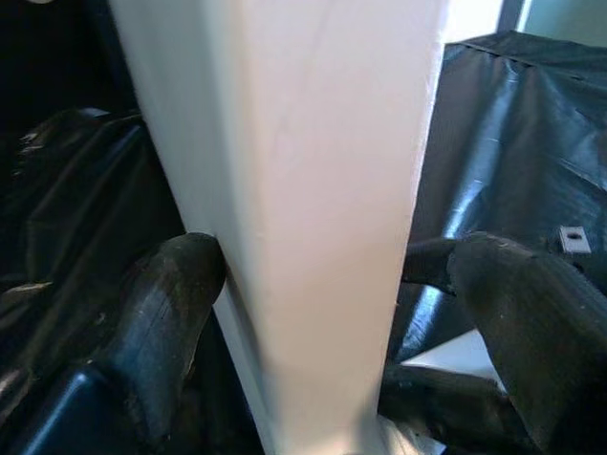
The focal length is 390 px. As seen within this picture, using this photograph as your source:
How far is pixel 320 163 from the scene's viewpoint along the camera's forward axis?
0.065m

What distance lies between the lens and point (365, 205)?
73mm

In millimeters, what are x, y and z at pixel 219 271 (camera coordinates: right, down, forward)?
(-21, 11, 98)

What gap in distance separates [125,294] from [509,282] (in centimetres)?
7.0

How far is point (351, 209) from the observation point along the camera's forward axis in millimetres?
72

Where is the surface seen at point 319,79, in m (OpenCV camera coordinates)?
(0.003, -0.023, 0.059)

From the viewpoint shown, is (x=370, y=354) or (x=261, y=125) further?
(x=370, y=354)

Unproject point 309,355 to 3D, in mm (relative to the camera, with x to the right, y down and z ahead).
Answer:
(1, 31, 93)

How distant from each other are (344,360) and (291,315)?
25 millimetres

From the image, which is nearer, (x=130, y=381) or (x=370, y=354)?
(x=130, y=381)

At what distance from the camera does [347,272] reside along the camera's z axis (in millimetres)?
81

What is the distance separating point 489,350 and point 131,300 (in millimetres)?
73

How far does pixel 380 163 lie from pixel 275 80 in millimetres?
24

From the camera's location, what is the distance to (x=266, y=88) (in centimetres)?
5.8

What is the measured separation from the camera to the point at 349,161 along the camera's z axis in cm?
6.7

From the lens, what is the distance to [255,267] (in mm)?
75

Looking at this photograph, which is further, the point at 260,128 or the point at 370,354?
the point at 370,354

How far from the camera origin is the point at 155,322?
64mm

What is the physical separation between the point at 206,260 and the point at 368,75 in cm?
5.3

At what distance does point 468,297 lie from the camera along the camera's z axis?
0.086m
